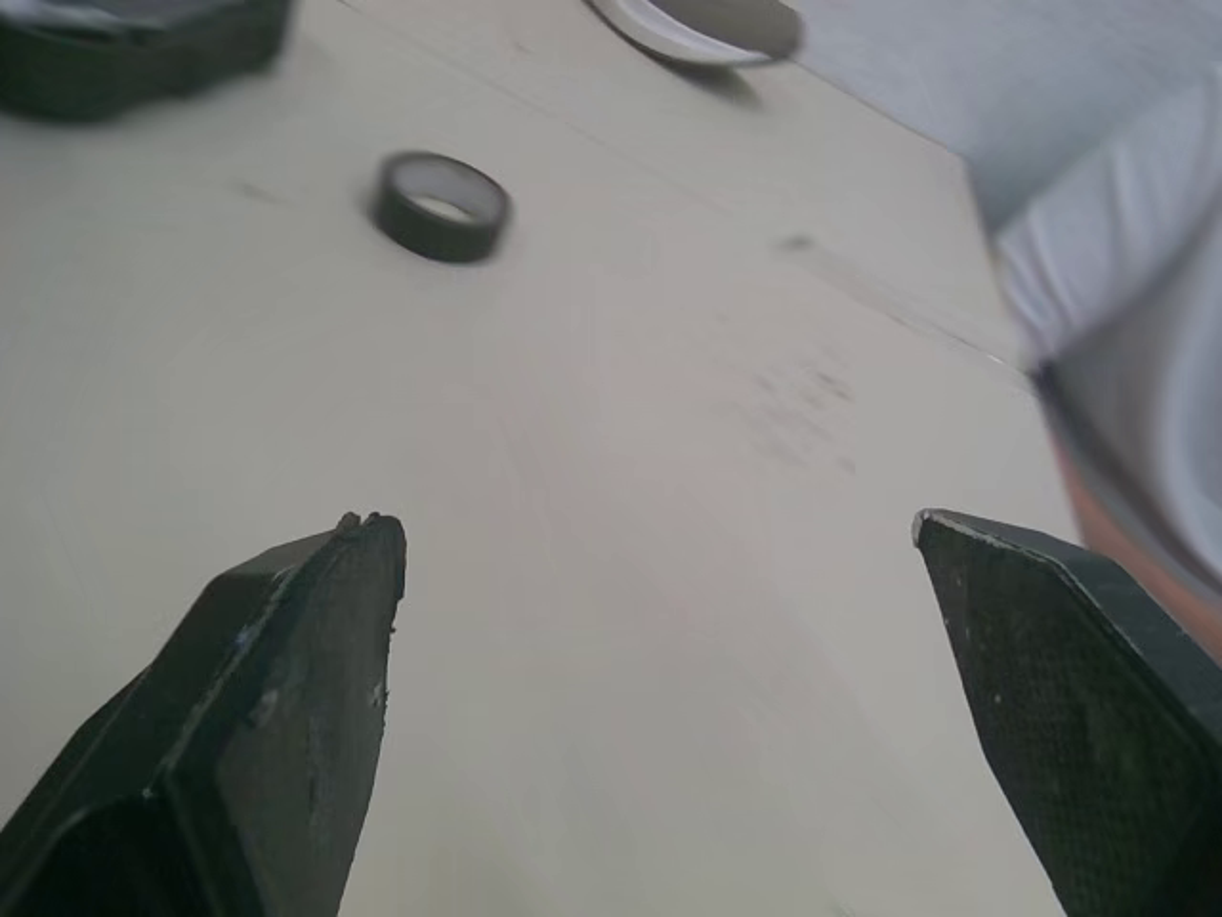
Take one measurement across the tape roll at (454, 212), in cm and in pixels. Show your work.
Real size ≈ 4.7 cm
Endpoints: (378, 187), (503, 229)
Size in pixels = √((503 − 378)² + (229 − 187)²) = 132 px
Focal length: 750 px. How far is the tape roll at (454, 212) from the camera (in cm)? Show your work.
Depth = focal length × real size ÷ size in pixels = 750 × 4.7 ÷ 132 = 26.7 cm
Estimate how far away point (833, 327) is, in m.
0.366
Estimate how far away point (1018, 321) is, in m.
0.505
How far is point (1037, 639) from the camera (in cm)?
7.3
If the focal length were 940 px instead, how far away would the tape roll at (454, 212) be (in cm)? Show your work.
Depth = focal length × real size ÷ size in pixels = 940 × 4.7 ÷ 132 = 33.5 cm
